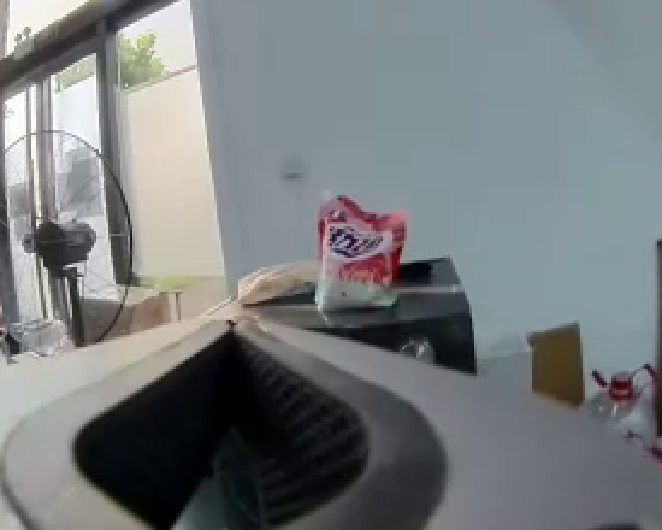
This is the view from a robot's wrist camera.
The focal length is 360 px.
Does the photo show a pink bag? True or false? true
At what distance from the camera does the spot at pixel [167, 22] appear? ~5.7 feet
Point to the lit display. not visible
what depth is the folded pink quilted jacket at no folded pink quilted jacket in view
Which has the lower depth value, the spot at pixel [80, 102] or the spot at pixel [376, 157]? the spot at pixel [376, 157]
